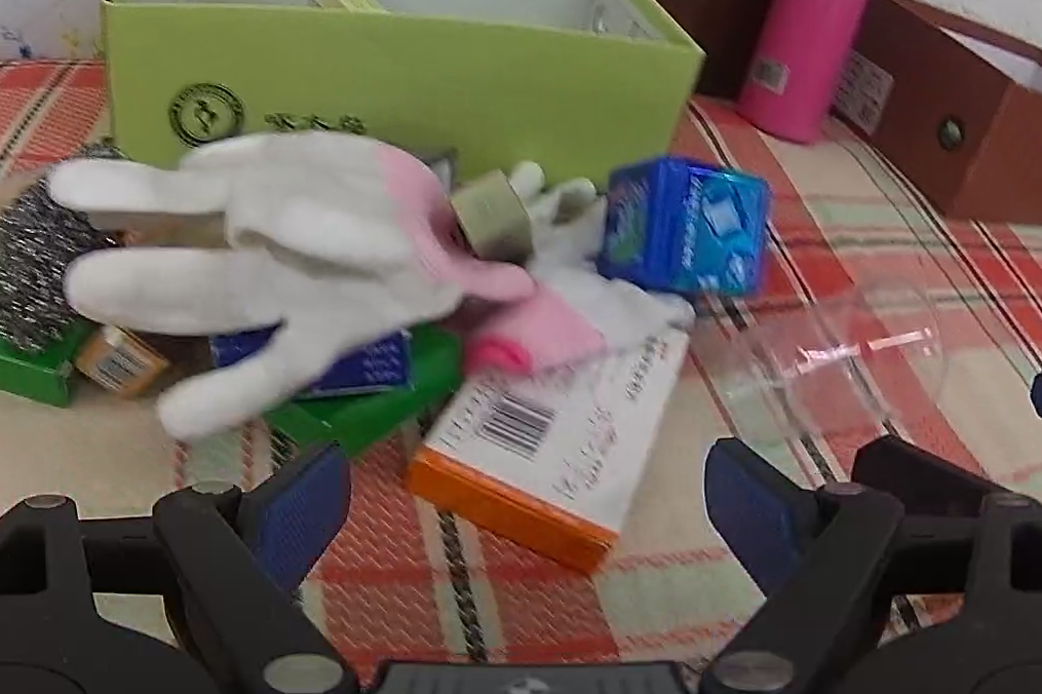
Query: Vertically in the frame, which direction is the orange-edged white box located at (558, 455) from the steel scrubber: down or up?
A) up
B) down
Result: B
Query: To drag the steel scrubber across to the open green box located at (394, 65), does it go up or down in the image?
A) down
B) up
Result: B
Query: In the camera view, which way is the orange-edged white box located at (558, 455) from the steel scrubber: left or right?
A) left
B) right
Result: B
